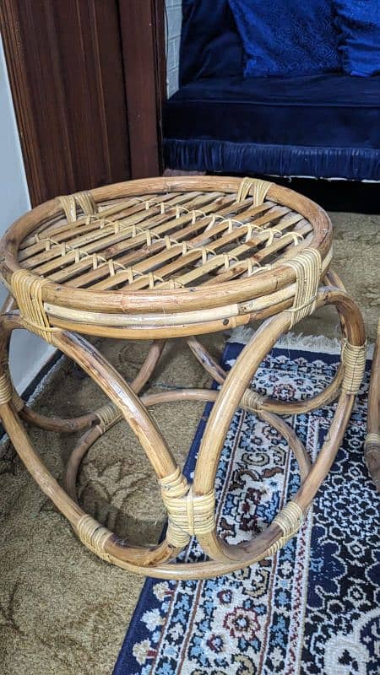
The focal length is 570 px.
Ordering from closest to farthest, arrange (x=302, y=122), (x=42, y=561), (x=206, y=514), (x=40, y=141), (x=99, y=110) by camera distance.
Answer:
(x=206, y=514) < (x=42, y=561) < (x=40, y=141) < (x=99, y=110) < (x=302, y=122)

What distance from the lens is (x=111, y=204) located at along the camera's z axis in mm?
828

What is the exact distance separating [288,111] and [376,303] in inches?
21.9

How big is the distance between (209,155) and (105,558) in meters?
1.13

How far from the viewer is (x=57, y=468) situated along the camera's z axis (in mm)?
854

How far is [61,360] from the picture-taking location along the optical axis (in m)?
1.09

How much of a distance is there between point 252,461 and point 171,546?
0.28m

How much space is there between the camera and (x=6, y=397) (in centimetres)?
71

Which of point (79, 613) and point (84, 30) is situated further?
point (84, 30)

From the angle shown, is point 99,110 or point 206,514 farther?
point 99,110

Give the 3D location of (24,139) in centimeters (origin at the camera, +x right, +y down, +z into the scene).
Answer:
(-26, -32, 92)

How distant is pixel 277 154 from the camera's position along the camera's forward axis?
58.4 inches

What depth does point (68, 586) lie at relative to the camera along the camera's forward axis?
0.68 meters

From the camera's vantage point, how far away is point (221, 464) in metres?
0.84

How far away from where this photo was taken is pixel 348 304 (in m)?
0.69

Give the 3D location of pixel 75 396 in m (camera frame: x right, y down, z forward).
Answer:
(-0.20, 0.10, 1.00)

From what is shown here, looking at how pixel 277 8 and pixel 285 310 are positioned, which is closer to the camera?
pixel 285 310

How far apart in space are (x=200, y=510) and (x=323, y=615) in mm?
208

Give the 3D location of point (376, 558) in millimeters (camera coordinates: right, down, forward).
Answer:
(227, 269, 699)

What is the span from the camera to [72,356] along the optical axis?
0.58 metres

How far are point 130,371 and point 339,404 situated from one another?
16.6 inches

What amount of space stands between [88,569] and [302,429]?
1.27 feet

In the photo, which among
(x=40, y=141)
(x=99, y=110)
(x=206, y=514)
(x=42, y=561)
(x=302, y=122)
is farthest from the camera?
(x=302, y=122)
